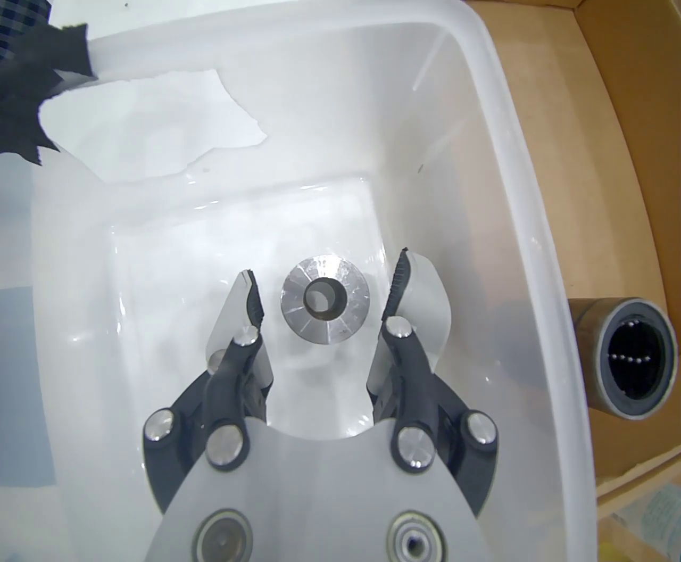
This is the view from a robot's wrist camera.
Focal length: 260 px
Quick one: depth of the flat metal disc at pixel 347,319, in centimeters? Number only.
10.7

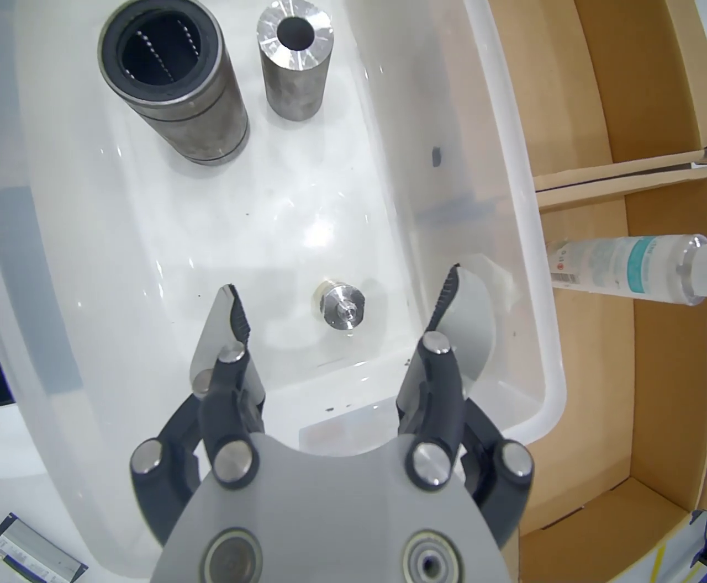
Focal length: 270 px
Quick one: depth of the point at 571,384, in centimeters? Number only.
22.7

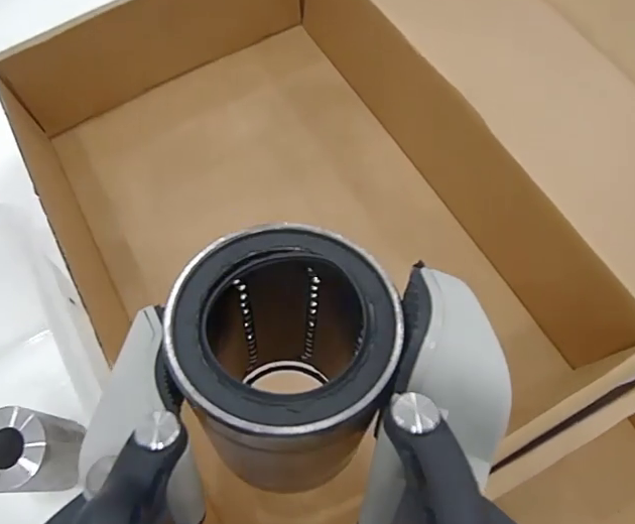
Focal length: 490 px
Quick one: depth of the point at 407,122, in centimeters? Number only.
30.2

